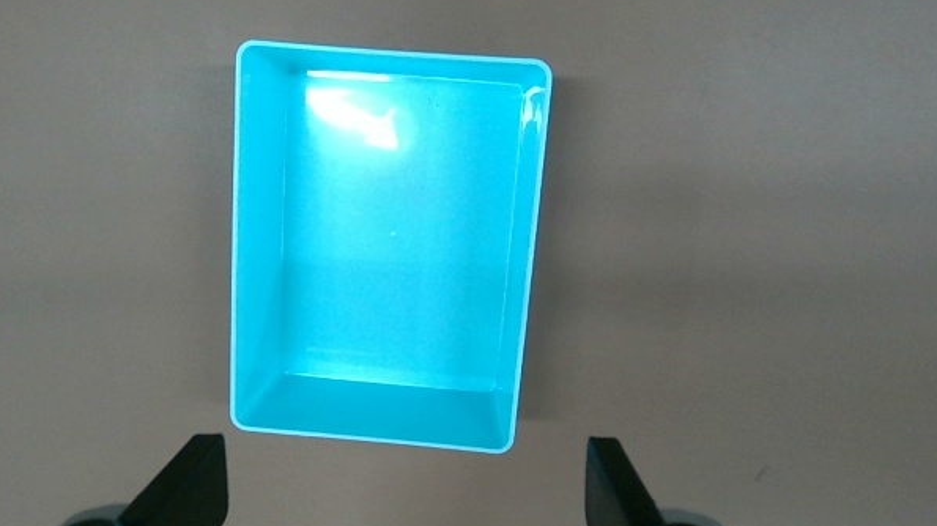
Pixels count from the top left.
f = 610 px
range to the blue container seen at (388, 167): 57.8 cm
shift to point the fingers at the blue container: 4.3 cm left; 9.5 cm up
